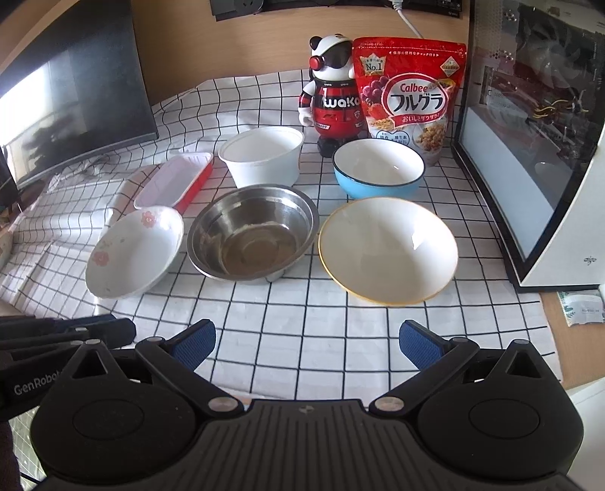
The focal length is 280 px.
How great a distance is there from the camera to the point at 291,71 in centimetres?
50.0

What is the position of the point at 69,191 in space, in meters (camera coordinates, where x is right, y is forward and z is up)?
(-0.607, 0.521, 0.163)

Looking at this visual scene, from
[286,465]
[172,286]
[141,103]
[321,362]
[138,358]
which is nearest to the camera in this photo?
[286,465]

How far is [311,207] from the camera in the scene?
362 mm

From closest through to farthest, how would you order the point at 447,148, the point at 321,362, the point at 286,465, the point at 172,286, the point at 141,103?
the point at 286,465
the point at 321,362
the point at 172,286
the point at 141,103
the point at 447,148

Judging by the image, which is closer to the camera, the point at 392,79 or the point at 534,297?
the point at 534,297

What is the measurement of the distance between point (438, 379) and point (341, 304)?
0.268m

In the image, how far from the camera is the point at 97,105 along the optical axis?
446 mm

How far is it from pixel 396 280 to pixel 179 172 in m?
0.495

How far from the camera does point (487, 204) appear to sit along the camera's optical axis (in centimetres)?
38.3

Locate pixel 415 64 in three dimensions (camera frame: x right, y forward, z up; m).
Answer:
(0.187, 0.377, 0.328)

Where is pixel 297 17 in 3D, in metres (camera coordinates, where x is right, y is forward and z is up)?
(-0.017, 0.415, 0.472)

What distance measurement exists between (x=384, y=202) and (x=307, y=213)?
100 mm

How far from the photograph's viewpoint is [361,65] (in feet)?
1.258

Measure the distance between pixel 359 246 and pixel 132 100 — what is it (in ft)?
1.786

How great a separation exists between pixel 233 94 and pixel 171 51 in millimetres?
195

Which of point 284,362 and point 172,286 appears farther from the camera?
point 172,286

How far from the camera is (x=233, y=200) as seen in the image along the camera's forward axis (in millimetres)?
399

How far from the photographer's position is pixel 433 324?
0.978 ft

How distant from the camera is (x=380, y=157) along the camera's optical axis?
0.438 metres

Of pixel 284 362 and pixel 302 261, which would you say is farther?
pixel 302 261

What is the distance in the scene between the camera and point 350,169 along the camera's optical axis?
42.9 centimetres

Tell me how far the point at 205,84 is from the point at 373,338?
59.8 centimetres
